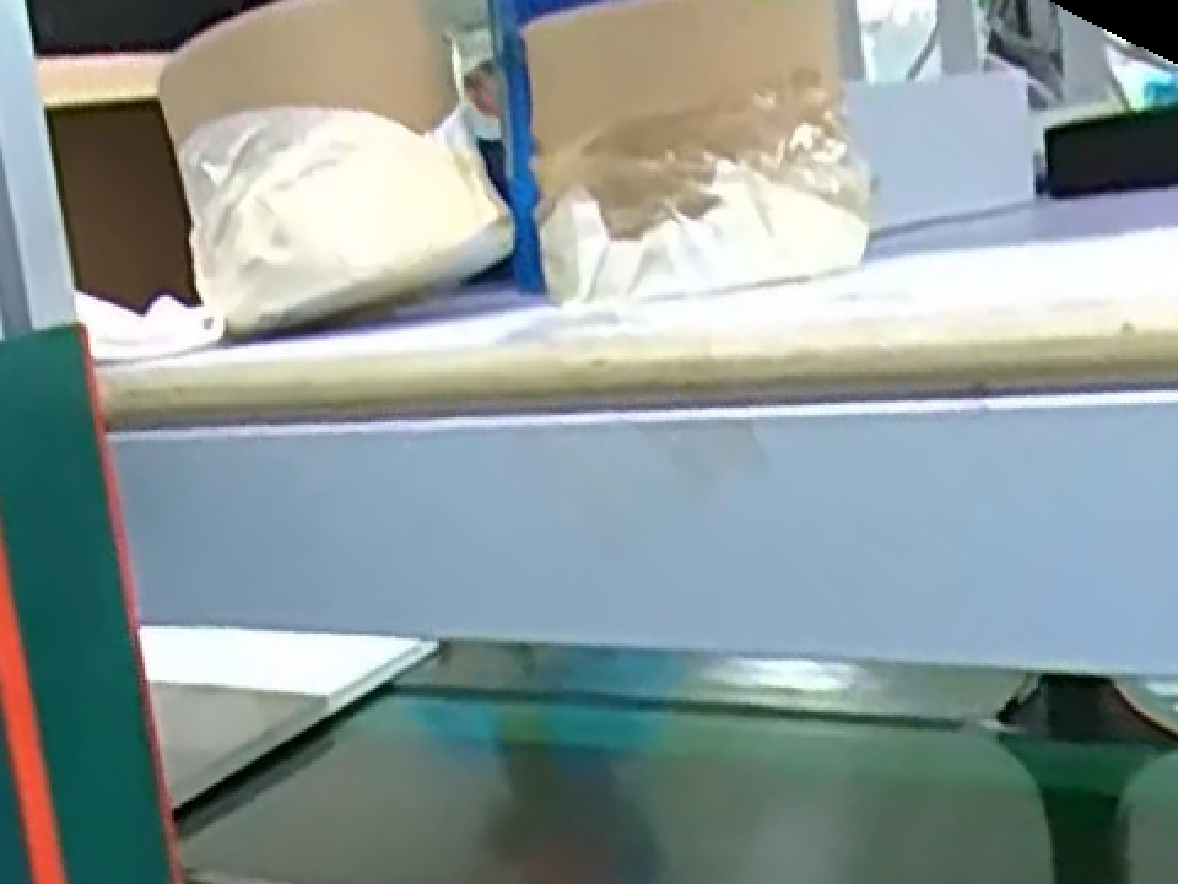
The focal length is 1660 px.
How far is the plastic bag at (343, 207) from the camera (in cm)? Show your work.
Endpoints: (190, 221), (512, 221)
Actual size: about 8.8 cm
Apparent size = 512 - 190 = 322 px
Depth = focal length * actual size / apparent size = 1660 * 8.8 / 322 = 45.4 cm
